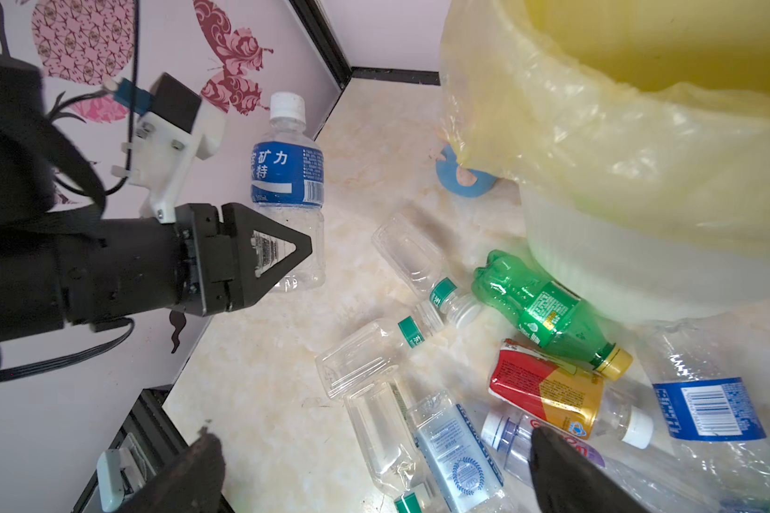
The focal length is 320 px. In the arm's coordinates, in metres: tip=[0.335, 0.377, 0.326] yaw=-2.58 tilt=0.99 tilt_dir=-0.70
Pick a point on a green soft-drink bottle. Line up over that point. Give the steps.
Green soft-drink bottle: pixel (552, 316)
Going straight down, the gripper lands at: (483, 434)
Error right in the image ≈ 0.082 m
Error up in the image ≈ 0.097 m
Image right, in the arm's axes = (cos(yaw), sin(yaw)) = (cos(-2.58), sin(-2.58)) = (-0.846, -0.533)
Image up, in the arm's axes = (-sin(yaw), cos(yaw)) = (0.533, -0.846)
Move = error right * image right + error up * image up = 0.082 * (-0.846, -0.533) + 0.097 * (0.533, -0.846) = (-0.018, -0.126) m
Goal = tip + move = (0.335, 0.377) + (-0.018, -0.126) = (0.317, 0.251) m
Length of the move = sqrt((-0.018)^2 + (-0.126)^2) = 0.127 m
Lined up to begin with (within 0.02 m)? 0.127 >= 0.02, so no
